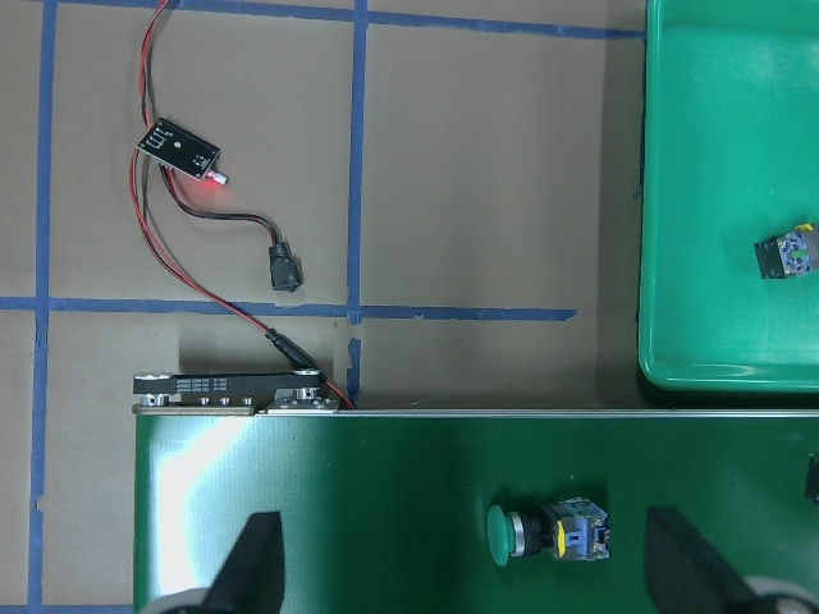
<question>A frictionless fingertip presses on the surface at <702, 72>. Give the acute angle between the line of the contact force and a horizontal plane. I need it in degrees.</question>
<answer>Roughly 90°.</answer>
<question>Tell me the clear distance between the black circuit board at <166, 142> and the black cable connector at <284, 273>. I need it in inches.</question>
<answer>Roughly 2.9 inches.</answer>
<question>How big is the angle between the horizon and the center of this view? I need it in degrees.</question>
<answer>Roughly 85°.</answer>
